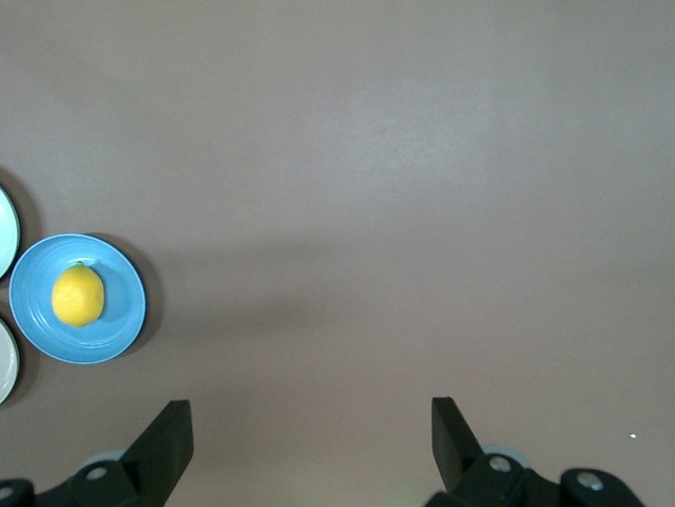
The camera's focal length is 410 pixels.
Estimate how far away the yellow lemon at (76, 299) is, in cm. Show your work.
Actual size ≈ 8.4 cm
Endpoints: (65, 323), (92, 269)
Size in pixels = sqrt((92 - 65)^2 + (323 - 269)^2) = 60 px
Distance from the camera = focal length * actual size / size in pixels = 410 * 8.4 / 60 = 57.4 cm
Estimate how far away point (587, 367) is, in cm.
64.1
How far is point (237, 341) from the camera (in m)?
0.635
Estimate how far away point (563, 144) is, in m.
0.585
